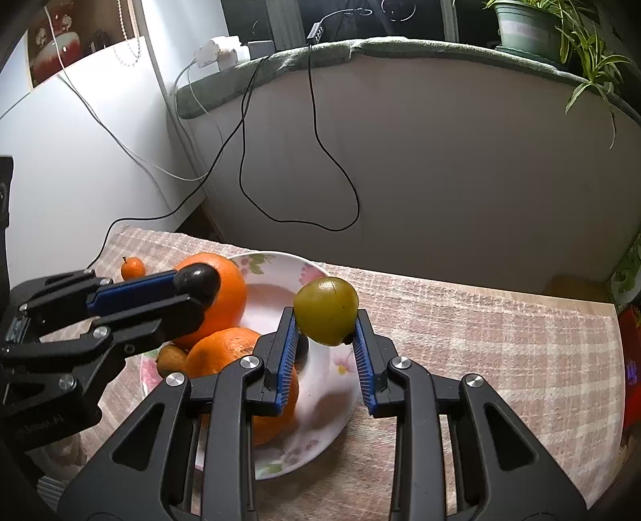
Operator: Pixel (201, 65) farther than pixel (310, 403) by (cm)?
Robot: 24.0 cm.
Operator: how far away is pixel (429, 169) from the camera in this shot
Give it in cm.
Robot: 38.3 cm.
Operator: quick q: pixel (455, 217) under 70 cm from the cam?
Robot: Yep.
Operator: Is the separation between pixel (235, 162) and the camera under 27 cm?
Robot: Nope.
Operator: How far away does pixel (490, 355) sit from the point where this was shot (cm)?
Robot: 14.3 cm.
